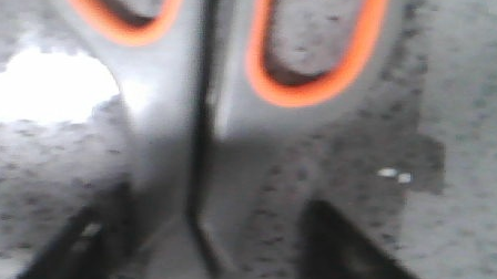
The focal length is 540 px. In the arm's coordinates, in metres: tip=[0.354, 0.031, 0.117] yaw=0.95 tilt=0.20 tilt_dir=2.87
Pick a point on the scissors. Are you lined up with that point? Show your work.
Scissors: pixel (210, 124)
Spot straight below the gripper: (213, 242)
Offset right in the picture ≈ 0.001 m
Offset up in the picture ≈ 0.026 m
Picture right, in the arm's axes = (cos(yaw), sin(yaw)) = (cos(0.95), sin(0.95)) = (0.582, 0.813)
Picture up, in the arm's axes = (-sin(yaw), cos(yaw)) = (-0.813, 0.582)
Move = offset right × picture right + offset up × picture up = 0.001 × (0.582, 0.813) + 0.026 × (-0.813, 0.582) = (-0.021, 0.016) m
Target = tip + move = (0.354, 0.031) + (-0.021, 0.016) = (0.333, 0.047) m
Length of the move = √((-0.021)² + 0.016²) = 0.026 m
Lined up (within 0.02 m)? 0.026 ≥ 0.02, so no
